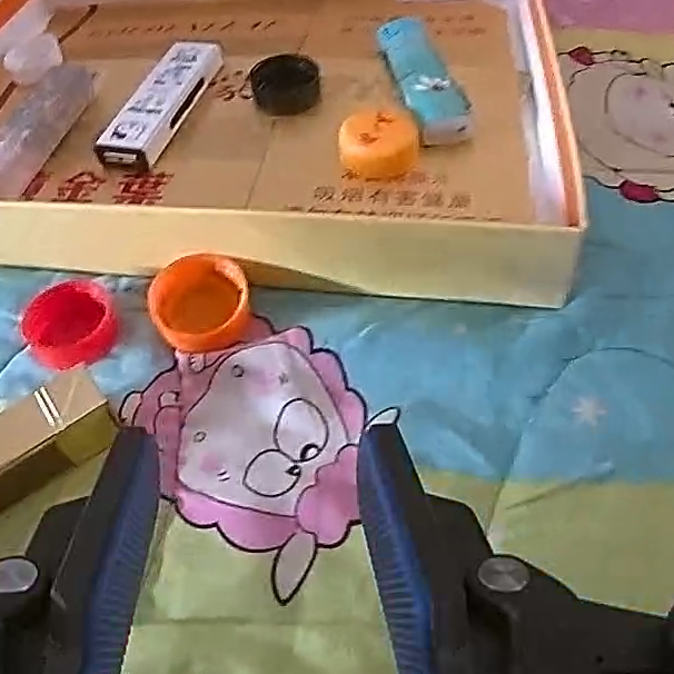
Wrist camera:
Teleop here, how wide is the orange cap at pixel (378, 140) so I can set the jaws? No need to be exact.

Approx. 1 in.

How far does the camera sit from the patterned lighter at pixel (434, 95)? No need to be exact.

Approx. 10 in.

